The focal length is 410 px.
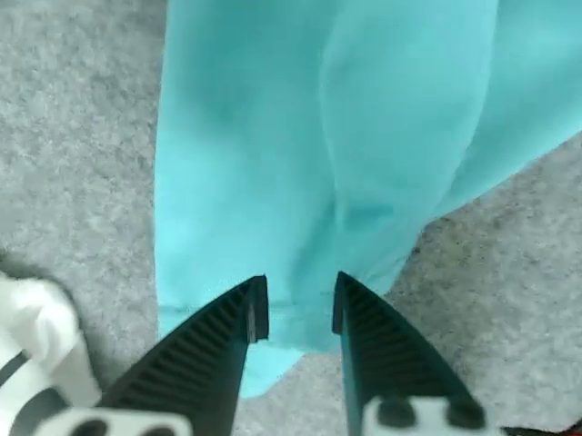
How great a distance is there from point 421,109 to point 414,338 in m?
0.100

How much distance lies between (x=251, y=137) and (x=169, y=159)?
0.119 ft

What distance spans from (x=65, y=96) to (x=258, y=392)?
16.9cm

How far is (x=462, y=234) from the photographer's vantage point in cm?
18.7

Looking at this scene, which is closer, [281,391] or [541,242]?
[541,242]

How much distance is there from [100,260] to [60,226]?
0.023m

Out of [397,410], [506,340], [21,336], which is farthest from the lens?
[506,340]

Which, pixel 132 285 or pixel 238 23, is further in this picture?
pixel 132 285

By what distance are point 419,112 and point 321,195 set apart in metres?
0.052

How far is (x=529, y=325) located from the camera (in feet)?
0.673

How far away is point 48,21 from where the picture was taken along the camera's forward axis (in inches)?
6.12

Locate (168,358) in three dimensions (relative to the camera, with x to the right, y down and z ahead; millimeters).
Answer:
(-28, 32, 94)

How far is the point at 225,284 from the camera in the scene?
197mm

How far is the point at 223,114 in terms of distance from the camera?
0.167 metres

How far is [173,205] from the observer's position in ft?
0.596

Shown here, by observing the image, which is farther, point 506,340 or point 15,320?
point 506,340

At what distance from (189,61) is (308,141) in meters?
0.056

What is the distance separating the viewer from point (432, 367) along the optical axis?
8.9 cm

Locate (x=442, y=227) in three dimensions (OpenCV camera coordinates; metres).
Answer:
(0.069, 0.004, 0.186)

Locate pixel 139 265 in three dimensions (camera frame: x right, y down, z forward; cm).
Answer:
(-7.0, 2.2, 19.3)

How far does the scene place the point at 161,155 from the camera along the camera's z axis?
17.3 centimetres

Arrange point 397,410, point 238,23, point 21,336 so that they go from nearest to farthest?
1. point 397,410
2. point 238,23
3. point 21,336

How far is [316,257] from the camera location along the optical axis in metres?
0.190
